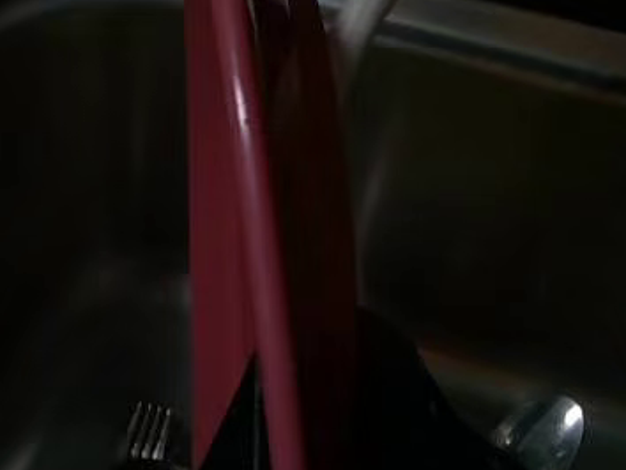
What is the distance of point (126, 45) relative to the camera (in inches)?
11.75

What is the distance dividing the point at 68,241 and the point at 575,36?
24.5 cm

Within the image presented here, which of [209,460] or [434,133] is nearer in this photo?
[209,460]

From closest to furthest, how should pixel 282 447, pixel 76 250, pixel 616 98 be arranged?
pixel 282 447 < pixel 616 98 < pixel 76 250

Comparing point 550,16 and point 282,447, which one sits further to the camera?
point 550,16

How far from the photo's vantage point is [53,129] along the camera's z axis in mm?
300

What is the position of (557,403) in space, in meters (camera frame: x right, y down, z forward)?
(0.129, 0.090, 0.386)

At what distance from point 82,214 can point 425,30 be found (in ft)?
0.587

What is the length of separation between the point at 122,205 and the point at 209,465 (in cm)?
28.7

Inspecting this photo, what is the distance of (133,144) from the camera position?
32.2cm

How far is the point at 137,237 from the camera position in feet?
1.193

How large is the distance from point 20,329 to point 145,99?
127mm

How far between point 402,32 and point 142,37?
0.110 m

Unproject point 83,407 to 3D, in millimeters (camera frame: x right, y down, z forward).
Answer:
(-116, 87, 350)

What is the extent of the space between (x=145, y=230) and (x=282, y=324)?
30.9 cm

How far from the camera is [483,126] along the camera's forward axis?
306 millimetres

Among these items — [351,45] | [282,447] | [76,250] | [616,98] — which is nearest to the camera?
[282,447]

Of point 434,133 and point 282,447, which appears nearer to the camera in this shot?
point 282,447

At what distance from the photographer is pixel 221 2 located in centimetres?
6.7

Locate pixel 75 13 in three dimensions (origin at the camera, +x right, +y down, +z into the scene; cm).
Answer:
(-9.9, -9.2, 28.7)

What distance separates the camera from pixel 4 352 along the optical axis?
328 mm

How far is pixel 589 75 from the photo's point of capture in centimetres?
29.1

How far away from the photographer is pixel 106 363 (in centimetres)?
36.4
